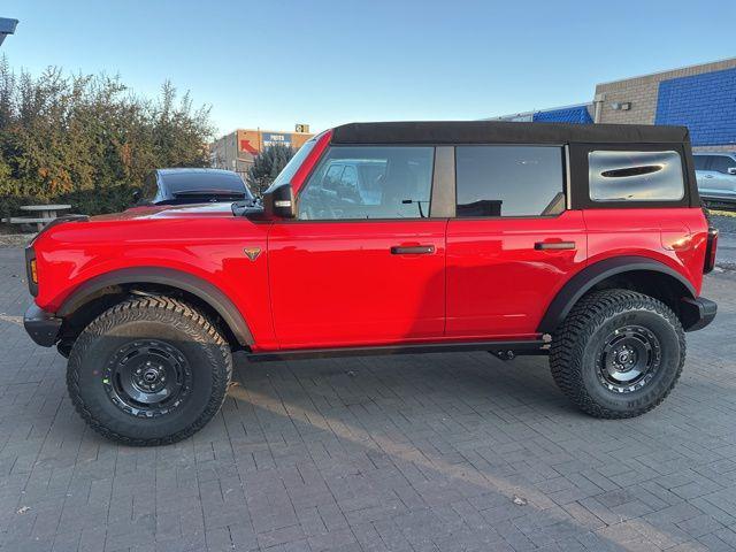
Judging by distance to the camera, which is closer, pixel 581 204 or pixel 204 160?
pixel 581 204

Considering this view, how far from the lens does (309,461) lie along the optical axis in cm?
305

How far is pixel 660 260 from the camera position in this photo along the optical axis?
351 cm

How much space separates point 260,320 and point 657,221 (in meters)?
2.63

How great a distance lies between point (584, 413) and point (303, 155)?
255cm

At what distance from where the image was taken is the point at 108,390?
3.14 metres

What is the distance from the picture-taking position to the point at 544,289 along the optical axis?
11.3 ft

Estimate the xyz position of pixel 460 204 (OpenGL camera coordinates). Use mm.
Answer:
(587, 456, -3393)

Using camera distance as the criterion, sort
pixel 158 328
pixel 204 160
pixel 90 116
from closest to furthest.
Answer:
pixel 158 328, pixel 90 116, pixel 204 160

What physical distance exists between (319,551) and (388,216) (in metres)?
1.90

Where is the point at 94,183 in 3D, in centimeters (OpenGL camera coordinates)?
(-639, 216, -1252)

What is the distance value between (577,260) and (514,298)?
0.47 meters

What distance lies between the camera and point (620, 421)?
11.7 ft

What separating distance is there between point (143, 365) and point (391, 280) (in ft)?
5.18

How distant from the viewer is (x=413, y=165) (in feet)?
11.2

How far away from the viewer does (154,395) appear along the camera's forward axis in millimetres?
3242

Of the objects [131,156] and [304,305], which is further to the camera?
[131,156]

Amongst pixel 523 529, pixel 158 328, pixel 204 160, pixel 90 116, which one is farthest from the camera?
pixel 204 160

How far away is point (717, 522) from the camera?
99.0 inches

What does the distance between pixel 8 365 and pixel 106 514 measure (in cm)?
259

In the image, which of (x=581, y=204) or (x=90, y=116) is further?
(x=90, y=116)

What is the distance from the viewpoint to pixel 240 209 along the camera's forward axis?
11.6 feet

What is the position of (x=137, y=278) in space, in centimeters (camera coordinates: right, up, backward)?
(-131, -2, -304)
